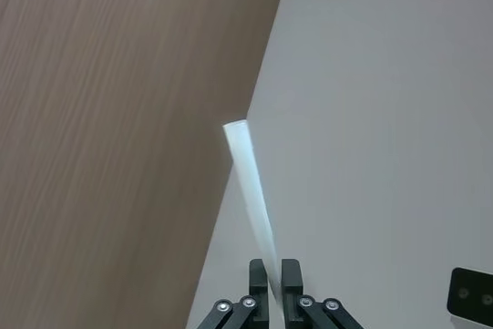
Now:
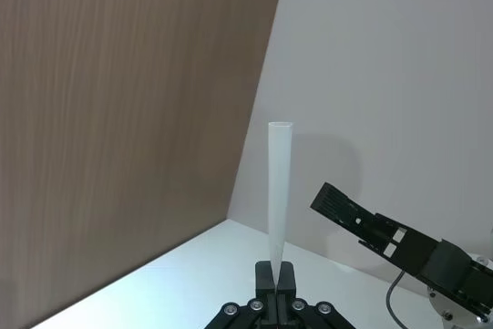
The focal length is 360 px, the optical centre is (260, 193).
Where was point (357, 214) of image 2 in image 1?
moved
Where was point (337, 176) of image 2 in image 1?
hidden
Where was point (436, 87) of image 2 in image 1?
[380, 225]
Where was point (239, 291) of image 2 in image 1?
out of view
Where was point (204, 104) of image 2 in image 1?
[163, 238]
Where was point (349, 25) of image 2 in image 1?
[300, 170]
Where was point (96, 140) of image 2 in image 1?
[46, 277]
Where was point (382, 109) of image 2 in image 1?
[333, 245]
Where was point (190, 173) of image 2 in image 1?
[143, 309]
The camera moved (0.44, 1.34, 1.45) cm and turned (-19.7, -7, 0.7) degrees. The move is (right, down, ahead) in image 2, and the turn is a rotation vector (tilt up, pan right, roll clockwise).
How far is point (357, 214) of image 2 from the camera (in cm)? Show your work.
Same point in image 1: it moved, so can't triangulate
Depth by eye ≈ 23.4 cm
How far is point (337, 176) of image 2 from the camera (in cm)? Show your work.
Same point in image 1: hidden, so can't triangulate
Depth by eye ≈ 74.6 cm
